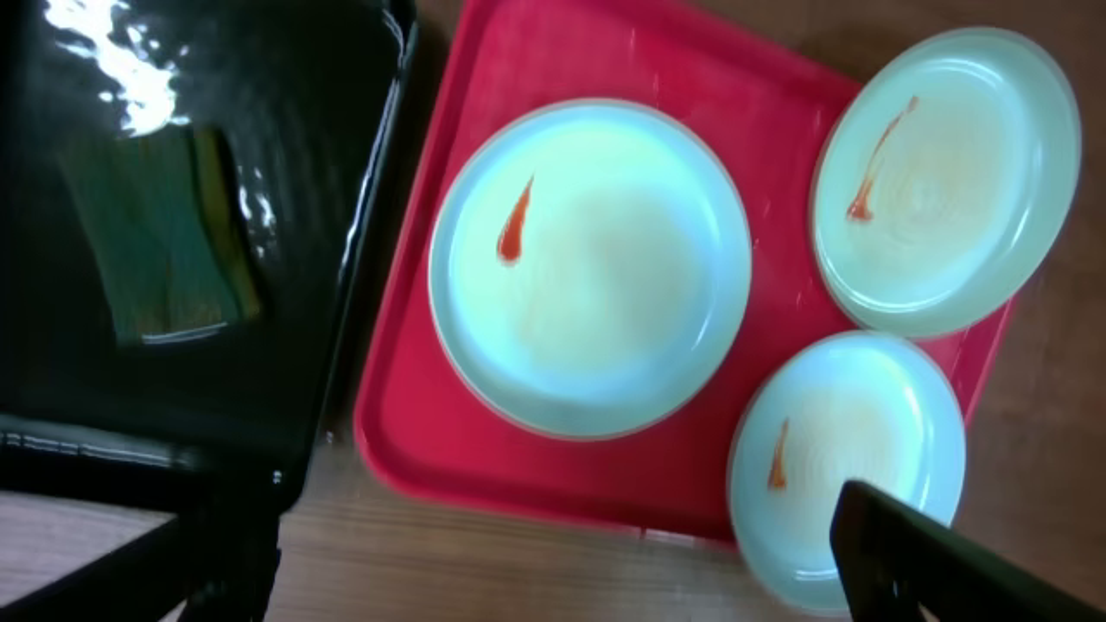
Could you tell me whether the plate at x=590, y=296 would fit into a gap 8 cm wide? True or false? False
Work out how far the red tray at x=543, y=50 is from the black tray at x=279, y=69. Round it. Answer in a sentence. The distance separating the red tray at x=543, y=50 and the black tray at x=279, y=69 is roughly 13 cm.
